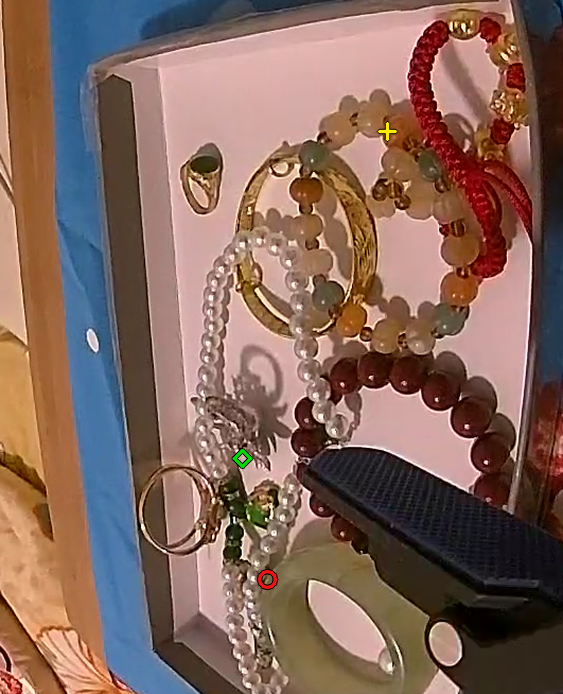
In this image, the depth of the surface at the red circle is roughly 24.5 cm.
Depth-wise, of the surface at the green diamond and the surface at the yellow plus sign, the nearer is the surface at the yellow plus sign.
